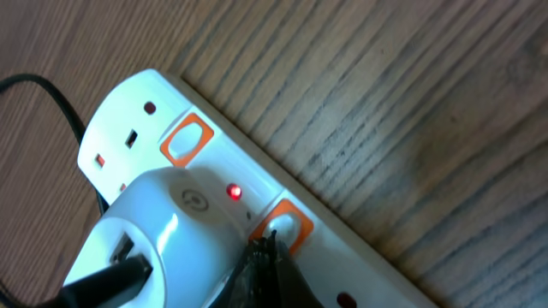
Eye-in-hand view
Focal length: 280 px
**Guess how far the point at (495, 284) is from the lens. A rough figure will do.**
97 mm.

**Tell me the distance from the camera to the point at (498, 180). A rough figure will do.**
96 mm.

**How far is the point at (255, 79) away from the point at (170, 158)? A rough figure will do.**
52 mm.

